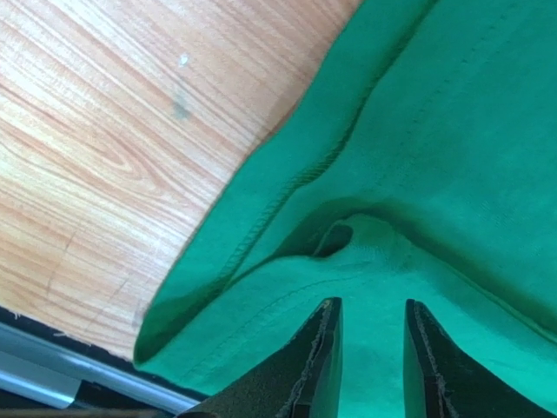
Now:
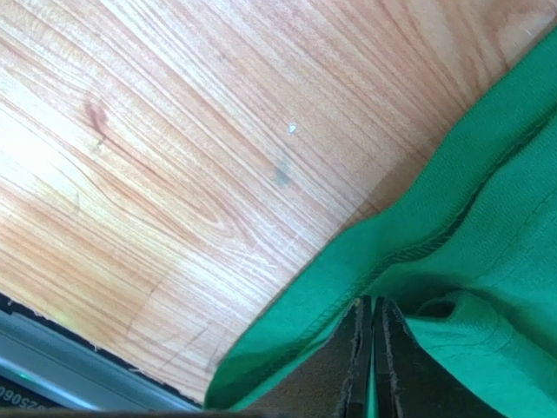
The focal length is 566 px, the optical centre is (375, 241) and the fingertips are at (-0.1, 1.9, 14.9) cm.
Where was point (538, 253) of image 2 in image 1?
[425, 160]
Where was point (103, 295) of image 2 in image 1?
[17, 257]
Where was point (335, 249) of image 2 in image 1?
[241, 180]
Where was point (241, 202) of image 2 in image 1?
[144, 141]
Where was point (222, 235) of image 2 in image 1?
[130, 178]
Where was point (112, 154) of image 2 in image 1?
[8, 102]
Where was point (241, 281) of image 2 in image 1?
[155, 224]
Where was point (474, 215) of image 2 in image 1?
[361, 128]
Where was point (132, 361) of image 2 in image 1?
[56, 325]
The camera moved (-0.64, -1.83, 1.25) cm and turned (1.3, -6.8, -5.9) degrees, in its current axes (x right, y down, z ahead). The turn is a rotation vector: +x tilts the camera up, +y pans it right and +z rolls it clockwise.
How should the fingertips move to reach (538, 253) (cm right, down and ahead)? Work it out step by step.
Match in image 1: (425, 160)
Lens distortion: small
With the camera's turn undone = (425, 160) rotated by (-1.3, 6.8, 5.9) degrees = (501, 181)
Disparity in y = 181 - 253 = -72 px
Pixels from centre = 181 - 241 = -60 px
Depth = (focal length * move down - pixels from centre * move ahead) / disparity = (566 * (-1.83) - (-60) * 1.25) / (-72) = (-1035.78 - (-75)) / (-72) = -960.78 / (-72) = 13.3 cm
Right of the camera = (x - centre x) * depth / focal length = (538 - 375) * 13.3 / 566 = 3.8 cm
Down from the camera = (y - centre y) * depth / focal length = (253 - 241) * 13.3 / 566 = 0.3 cm
From the fingertips = (right, down, depth) - fingertips = (3.8, 0.3, 13.3) - (-0.1, 1.9, 14.9) = (3.9, -1.6, -1.6) cm
Between the fingers? no
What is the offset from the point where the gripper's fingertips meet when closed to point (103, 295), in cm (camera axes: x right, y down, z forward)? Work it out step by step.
Match in image 1: (17, 257)
Lens distortion: small
With the camera's turn undone = (17, 257) rotated by (-1.3, 6.8, 5.9) degrees = (104, 237)
Disparity in y = 237 - 295 = -58 px
Pixels from centre = 237 - 241 = -4 px
Depth = (focal length * move down - pixels from centre * move ahead) / disparity = (566 * (-1.83) - (-4) * 1.25) / (-58) = (-1035.78 - (-5)) / (-58) = -1030.78 / (-58) = 17.8 cm
Right of the camera = (x - centre x) * depth / focal length = (103 - 375) * 17.8 / 566 = -8.6 cm
Down from the camera = (y - centre y) * depth / focal length = (295 - 241) * 17.8 / 566 = 1.7 cm
From the fingertips = (right, down, depth) - fingertips = (-8.6, 1.7, 17.8) - (-0.1, 1.9, 14.9) = (-8.5, -0.2, 2.9) cm
Between the fingers? no
